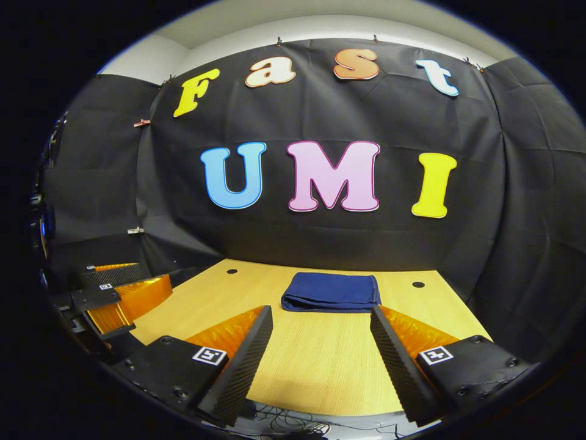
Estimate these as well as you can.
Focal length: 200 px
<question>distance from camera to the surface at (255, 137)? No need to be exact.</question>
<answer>67 cm</answer>
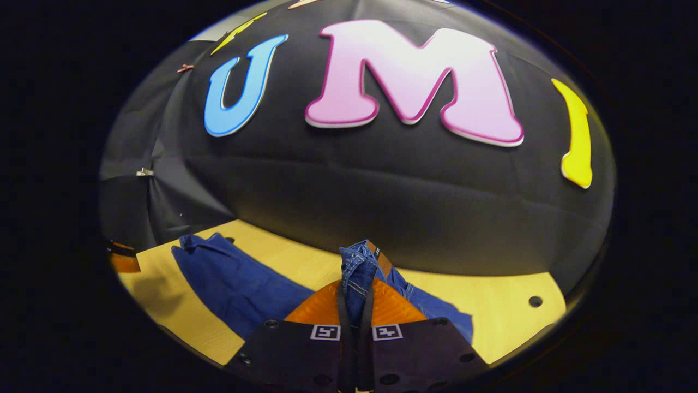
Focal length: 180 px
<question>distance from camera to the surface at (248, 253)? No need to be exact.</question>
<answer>43 cm</answer>
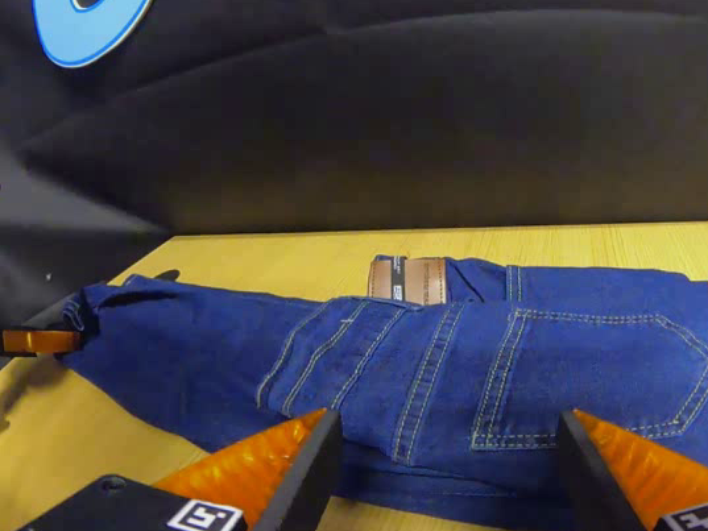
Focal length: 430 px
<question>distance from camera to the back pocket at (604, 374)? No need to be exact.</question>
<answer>22 cm</answer>
